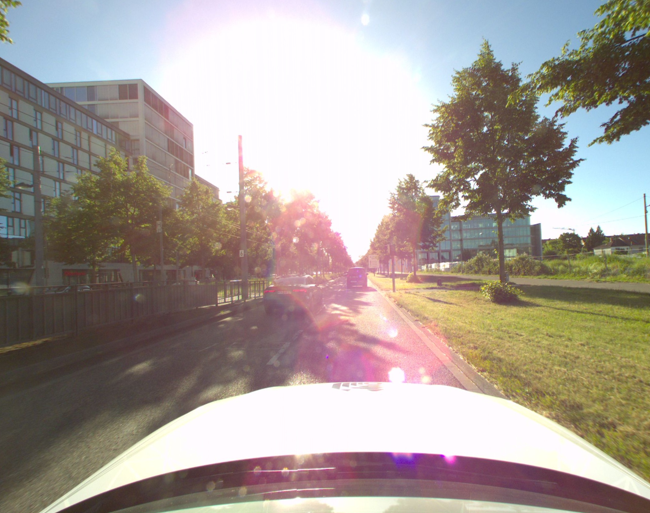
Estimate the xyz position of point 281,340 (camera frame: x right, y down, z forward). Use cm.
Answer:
(-94, 187, 698)

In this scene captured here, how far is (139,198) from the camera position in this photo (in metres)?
25.0

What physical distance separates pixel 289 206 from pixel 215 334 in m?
14.7

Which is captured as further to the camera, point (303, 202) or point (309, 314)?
point (303, 202)

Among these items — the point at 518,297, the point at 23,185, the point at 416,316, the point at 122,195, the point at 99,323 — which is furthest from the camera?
the point at 122,195

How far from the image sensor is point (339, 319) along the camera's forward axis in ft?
31.7

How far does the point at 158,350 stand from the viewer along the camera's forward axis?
661 cm

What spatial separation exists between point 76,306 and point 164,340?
186cm

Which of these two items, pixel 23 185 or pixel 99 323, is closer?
pixel 99 323

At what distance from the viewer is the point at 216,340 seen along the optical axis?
7.33 meters

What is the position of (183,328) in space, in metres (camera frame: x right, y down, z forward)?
(-3.67, 1.88, 8.42)

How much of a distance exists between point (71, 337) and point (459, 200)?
15029 mm

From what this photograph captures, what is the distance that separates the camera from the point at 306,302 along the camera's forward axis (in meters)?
10.3

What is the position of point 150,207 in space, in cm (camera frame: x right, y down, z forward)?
(-1317, -363, 2500)

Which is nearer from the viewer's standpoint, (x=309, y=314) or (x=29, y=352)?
(x=29, y=352)

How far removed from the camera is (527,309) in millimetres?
10100

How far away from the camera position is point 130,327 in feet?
23.9

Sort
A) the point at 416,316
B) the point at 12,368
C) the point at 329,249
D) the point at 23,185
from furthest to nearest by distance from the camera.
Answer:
the point at 329,249
the point at 23,185
the point at 416,316
the point at 12,368

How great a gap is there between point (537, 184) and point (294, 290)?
998 centimetres

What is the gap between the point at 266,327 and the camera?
8863 millimetres

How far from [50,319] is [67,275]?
2099 inches

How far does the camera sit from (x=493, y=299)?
466 inches

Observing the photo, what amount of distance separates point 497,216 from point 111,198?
24624 mm
